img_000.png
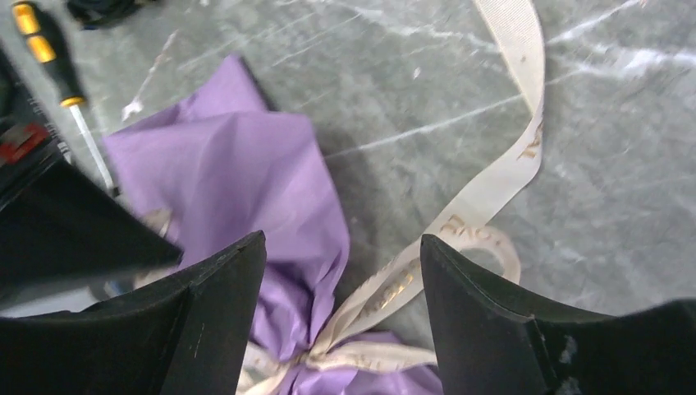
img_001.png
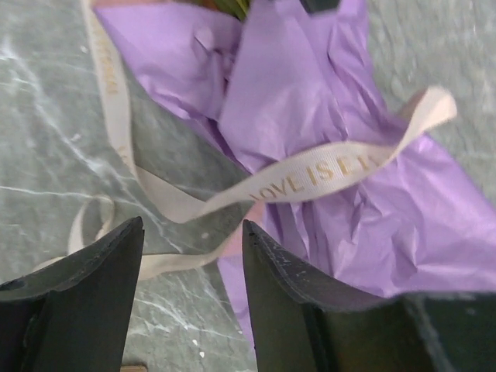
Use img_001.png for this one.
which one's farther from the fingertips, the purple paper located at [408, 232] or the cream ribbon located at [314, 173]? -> the purple paper
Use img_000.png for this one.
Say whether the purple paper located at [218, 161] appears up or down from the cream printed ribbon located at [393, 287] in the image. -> up
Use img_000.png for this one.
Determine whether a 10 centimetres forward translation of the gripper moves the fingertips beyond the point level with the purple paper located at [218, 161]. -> yep
